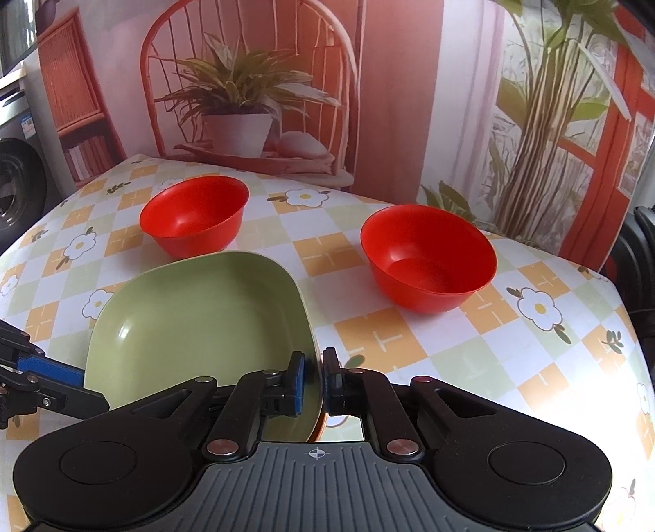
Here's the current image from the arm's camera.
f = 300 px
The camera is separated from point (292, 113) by 45.3 cm.
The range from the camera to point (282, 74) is 39.9 cm.
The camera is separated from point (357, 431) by 18.5 cm.
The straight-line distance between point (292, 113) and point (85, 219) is 37.9 cm.
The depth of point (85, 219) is 37.7 cm.
